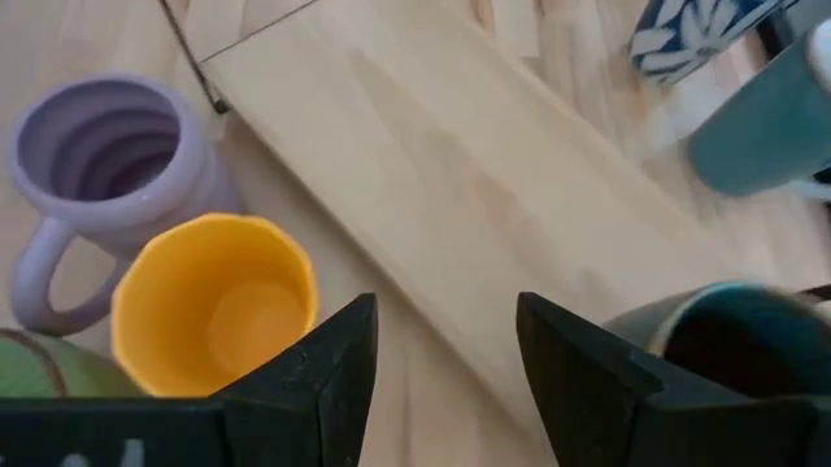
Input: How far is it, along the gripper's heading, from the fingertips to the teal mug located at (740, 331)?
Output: About 6.2 centimeters, forward only.
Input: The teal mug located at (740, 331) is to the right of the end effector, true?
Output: yep
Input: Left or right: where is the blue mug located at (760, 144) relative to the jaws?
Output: Right!
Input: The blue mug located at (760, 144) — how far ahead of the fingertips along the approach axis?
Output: Still 23.0 centimeters.
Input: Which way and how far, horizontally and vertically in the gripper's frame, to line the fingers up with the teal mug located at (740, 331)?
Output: Move the gripper 13.5 centimeters right and 4.9 centimeters down.
